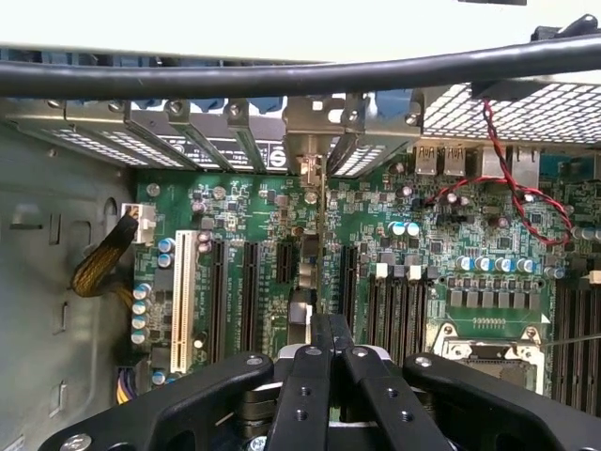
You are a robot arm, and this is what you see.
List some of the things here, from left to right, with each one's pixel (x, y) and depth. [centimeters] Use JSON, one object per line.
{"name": "black yellow cable bundle", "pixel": [93, 277], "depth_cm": 17.2}
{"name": "black yellow cable bundle", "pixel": [126, 391], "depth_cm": 20.9}
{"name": "blue silver capacitor", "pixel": [139, 336], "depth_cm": 23.4}
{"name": "blue silver capacitor", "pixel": [139, 321], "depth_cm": 23.3}
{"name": "blue silver capacitor", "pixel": [141, 306], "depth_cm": 23.5}
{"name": "blue silver capacitor", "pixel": [142, 291], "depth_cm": 23.4}
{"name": "blue silver capacitor", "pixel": [159, 378], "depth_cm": 23.5}
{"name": "blue silver capacitor", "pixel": [163, 260], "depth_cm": 23.6}
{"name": "blue silver capacitor", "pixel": [166, 245], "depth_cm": 23.7}
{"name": "white PCI slot", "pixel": [185, 253], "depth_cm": 23.1}
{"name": "black memory slot", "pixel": [220, 252], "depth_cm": 23.7}
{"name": "black memory slot", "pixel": [250, 292], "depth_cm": 23.8}
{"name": "black memory slot", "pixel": [285, 250], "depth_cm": 23.9}
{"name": "black memory slot", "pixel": [347, 274], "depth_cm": 23.9}
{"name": "black memory slot", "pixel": [375, 287], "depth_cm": 24.3}
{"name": "green circuit board", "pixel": [377, 215], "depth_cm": 24.8}
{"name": "black memory slot", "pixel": [391, 287], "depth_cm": 24.2}
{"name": "blue silver capacitor", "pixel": [412, 229], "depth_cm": 23.9}
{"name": "black memory slot", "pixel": [576, 370], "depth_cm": 25.0}

